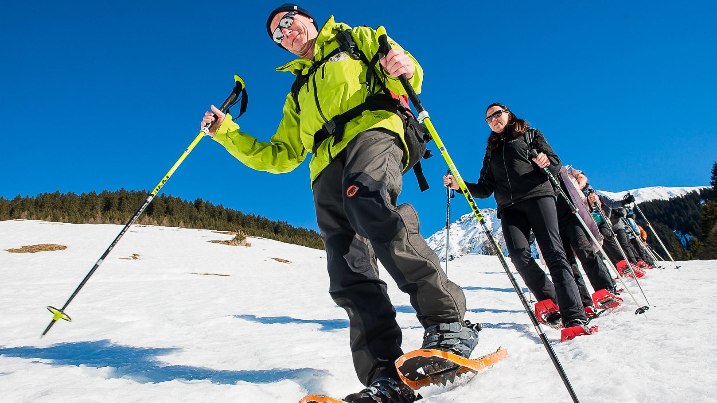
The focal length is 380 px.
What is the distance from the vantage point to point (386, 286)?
1938 mm

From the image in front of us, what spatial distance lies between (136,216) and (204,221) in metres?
48.2

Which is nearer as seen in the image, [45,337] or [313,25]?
[313,25]

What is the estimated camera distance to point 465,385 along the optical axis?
5.53ft

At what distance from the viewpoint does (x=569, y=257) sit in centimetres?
413

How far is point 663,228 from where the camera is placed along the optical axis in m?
68.6

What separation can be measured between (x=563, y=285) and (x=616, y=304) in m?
1.10

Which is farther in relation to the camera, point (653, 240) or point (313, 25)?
point (653, 240)

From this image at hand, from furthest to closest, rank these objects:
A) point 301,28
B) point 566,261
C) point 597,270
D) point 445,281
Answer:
point 597,270
point 566,261
point 301,28
point 445,281

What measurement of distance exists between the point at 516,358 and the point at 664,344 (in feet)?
2.44

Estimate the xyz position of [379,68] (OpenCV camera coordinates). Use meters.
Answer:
(0.12, -0.77, 2.20)

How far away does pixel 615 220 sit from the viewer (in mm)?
9359

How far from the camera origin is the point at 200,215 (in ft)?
166

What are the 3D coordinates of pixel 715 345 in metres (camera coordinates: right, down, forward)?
(1.76, 0.71, 1.86)

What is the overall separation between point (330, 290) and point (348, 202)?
550 mm

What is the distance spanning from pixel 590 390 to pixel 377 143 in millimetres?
1408

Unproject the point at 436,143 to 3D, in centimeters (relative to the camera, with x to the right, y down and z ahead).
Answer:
(39, -29, 191)

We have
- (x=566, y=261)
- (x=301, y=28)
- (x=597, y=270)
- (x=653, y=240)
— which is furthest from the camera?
(x=653, y=240)

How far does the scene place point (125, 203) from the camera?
46531 millimetres

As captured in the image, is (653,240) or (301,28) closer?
(301,28)

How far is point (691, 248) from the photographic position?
4225 cm

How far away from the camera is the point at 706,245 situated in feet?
66.2

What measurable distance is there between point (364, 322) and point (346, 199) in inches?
24.4
